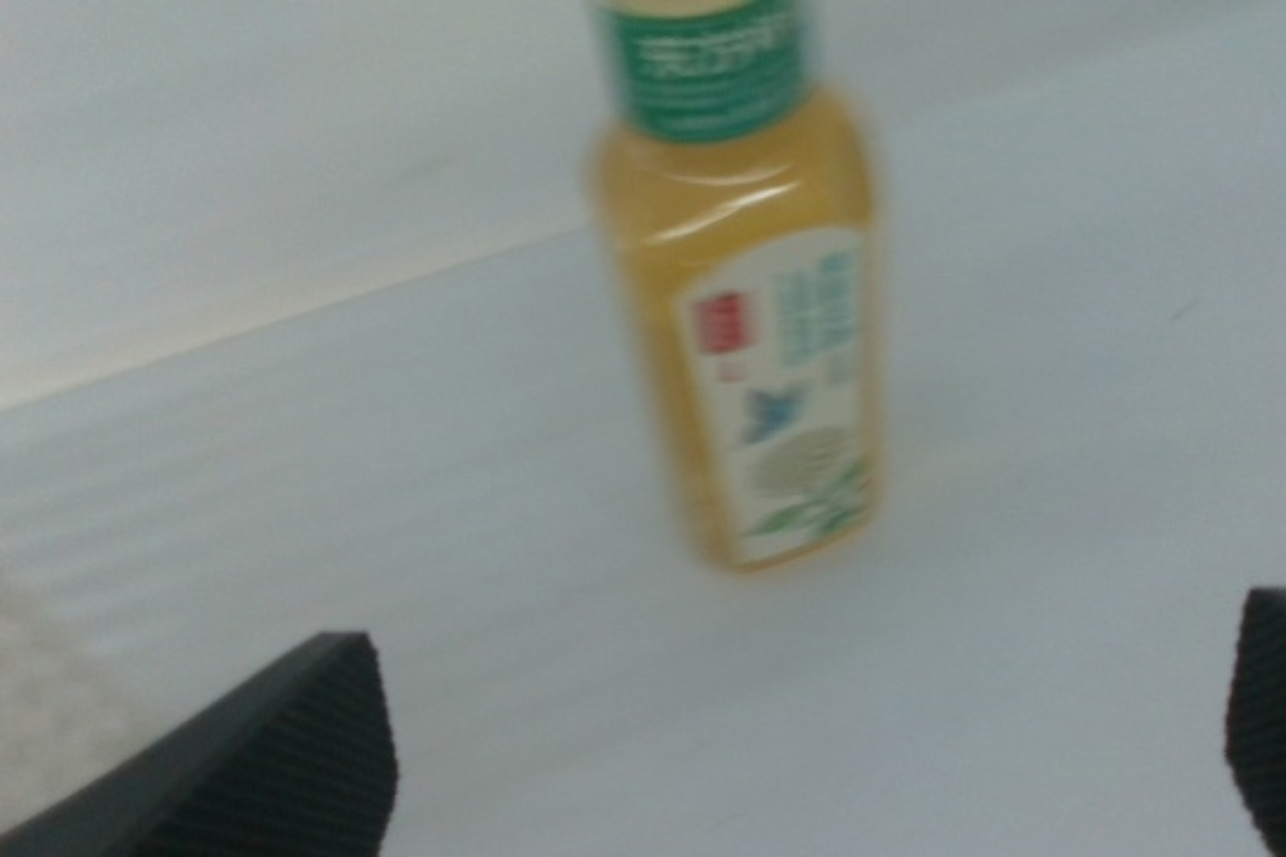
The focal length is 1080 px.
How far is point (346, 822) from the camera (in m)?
0.11
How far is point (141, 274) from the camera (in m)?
0.43
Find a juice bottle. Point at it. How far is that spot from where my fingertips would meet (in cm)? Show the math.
Where the fingertips would meet: pixel (797, 710), depth ~ 11.9 cm
Juice bottle: pixel (737, 310), depth ~ 23.6 cm
Forward = object depth - fingertip depth = 23.6 - 11.9 = 11.7 cm
Right of the fingertips ~ -0.9 cm
Down from the fingertips ~ -5.7 cm
Straight-line distance = sqrt(forward**2 + right**2 + down**2) = sqrt(11.7**2 + (-0.9)**2 + (-5.7)**2) = 13.0 cm
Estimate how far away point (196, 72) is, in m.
0.37
